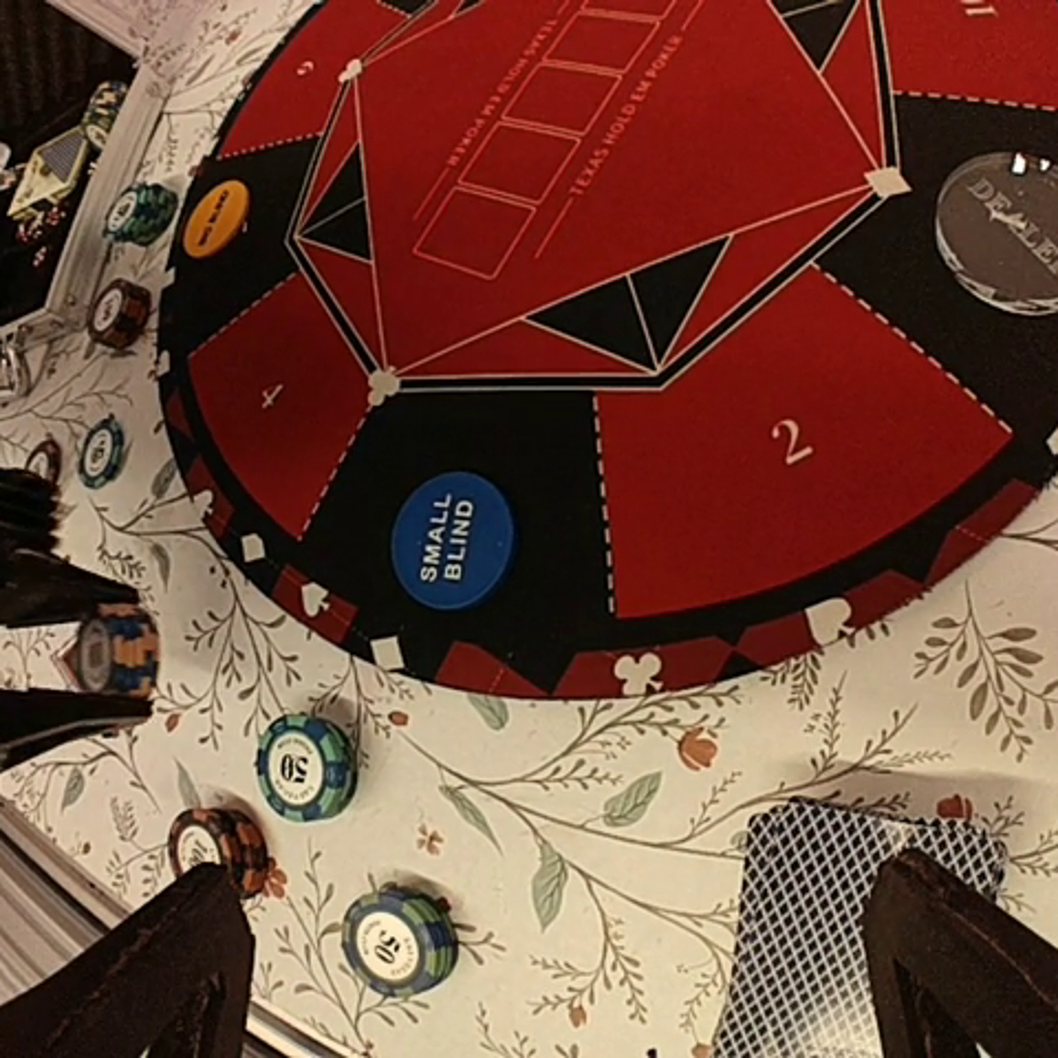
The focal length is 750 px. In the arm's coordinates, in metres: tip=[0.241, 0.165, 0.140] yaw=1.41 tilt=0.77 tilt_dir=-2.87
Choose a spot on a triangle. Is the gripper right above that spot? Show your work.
Triangle: pixel (668, 285)
Going straight down, the gripper lands at: (724, 796)
Offset right in the image ≈ -0.006 m
Offset up in the image ≈ 0.169 m
Image right, in the arm's axes = (cos(yaw), sin(yaw)) = (cos(1.41), sin(1.41)) = (0.160, 0.987)
Image up, in the arm's axes = (-sin(yaw), cos(yaw)) = (-0.987, 0.160)
Move = offset right · image right + offset up · image up = -0.006 · (0.160, 0.987) + 0.169 · (-0.987, 0.160) = (-0.168, 0.021) m
New position = tip + move = (0.241, 0.165) + (-0.168, 0.021) = (0.073, 0.186) m
Distance to move = √((-0.168)² + 0.021²) = 0.169 m
Lined up (within 0.02 m)? 0.169 ≥ 0.02, so no
